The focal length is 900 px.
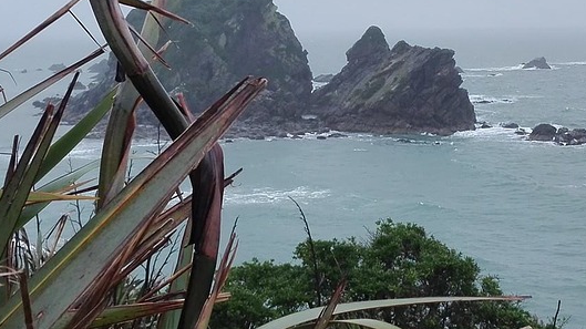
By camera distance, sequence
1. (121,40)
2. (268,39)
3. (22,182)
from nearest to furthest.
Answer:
(121,40)
(22,182)
(268,39)

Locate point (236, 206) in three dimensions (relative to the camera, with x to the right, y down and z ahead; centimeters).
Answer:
(-211, 159, 3447)

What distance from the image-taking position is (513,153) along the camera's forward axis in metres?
47.7

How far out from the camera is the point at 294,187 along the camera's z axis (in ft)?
130

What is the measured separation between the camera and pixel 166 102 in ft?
2.61

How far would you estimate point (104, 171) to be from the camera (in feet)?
3.47

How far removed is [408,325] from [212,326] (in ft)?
5.46

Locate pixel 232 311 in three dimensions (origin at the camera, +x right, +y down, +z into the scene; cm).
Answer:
(-53, 129, 798)

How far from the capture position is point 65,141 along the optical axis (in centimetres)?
120

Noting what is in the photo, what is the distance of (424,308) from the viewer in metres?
8.12

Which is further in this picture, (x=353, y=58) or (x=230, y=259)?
(x=353, y=58)

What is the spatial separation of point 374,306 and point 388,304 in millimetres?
29

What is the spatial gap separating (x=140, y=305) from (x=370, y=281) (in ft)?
24.0

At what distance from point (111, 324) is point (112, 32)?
43 centimetres

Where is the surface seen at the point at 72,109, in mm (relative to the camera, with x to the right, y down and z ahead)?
(-9769, -2489, 40763)

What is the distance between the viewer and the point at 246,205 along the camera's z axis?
3478 centimetres

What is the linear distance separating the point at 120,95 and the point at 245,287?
783 centimetres

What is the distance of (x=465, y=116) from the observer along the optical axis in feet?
177

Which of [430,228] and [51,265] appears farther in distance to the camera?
[430,228]

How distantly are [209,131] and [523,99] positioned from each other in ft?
234

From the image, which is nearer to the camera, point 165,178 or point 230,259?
point 165,178

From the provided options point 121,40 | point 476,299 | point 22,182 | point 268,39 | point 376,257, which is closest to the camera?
point 121,40

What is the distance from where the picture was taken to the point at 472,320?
812 centimetres
